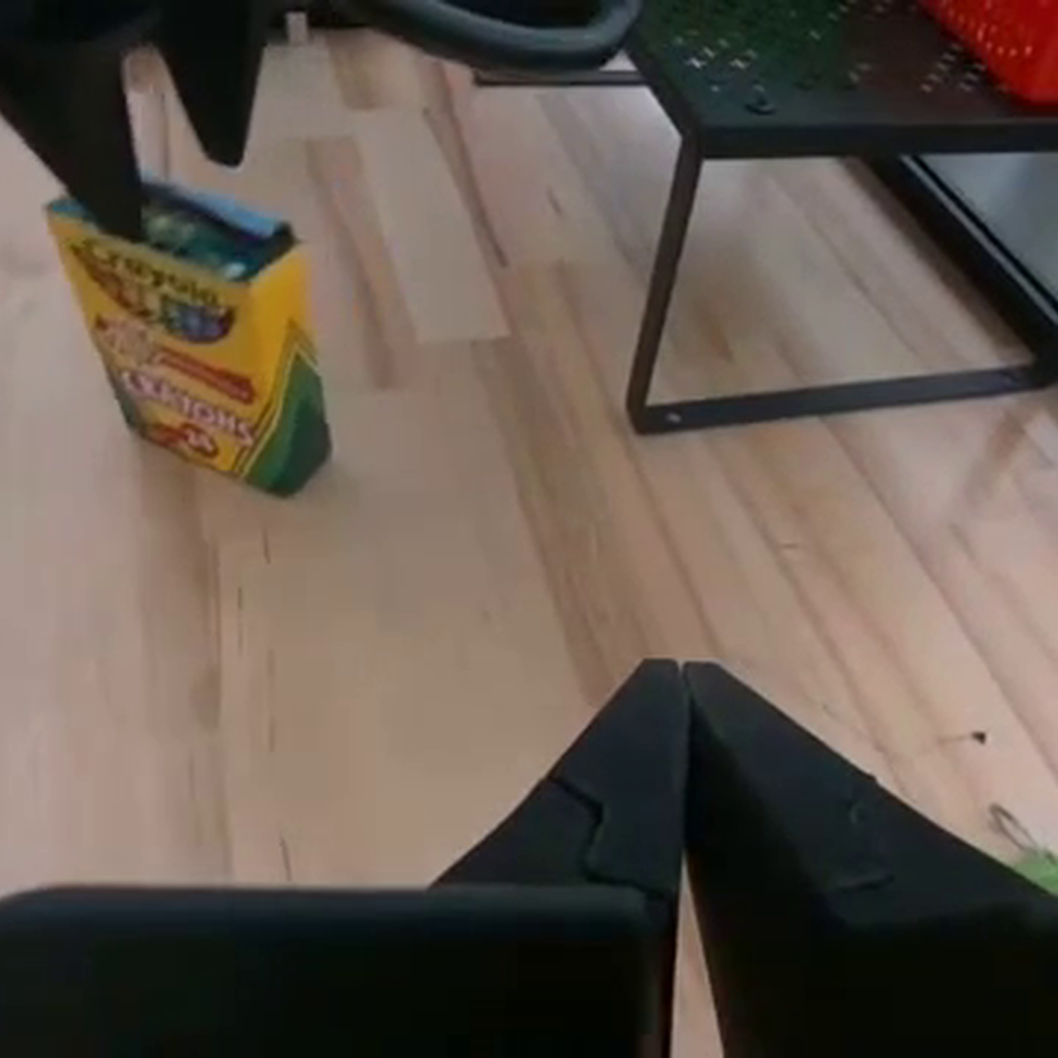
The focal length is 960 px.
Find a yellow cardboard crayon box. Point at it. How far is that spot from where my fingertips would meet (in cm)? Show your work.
Where the fingertips would meet: pixel (696, 698), depth ≈ 10.9 cm
Yellow cardboard crayon box: pixel (189, 298), depth ≈ 28.2 cm
Ahead = object depth − fingertip depth = 28.2 − 10.9 = 17.3 cm
Right of the fingertips ≈ -13.4 cm
Down from the fingertips ≈ -8.9 cm
Straight-line distance = √(ahead² + right² + down²) = √(17.3² + (-13.4)² + (-8.9)²) = 23.6 cm
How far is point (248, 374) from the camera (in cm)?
29.9
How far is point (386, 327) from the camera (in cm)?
41.3
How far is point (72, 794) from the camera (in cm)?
26.6
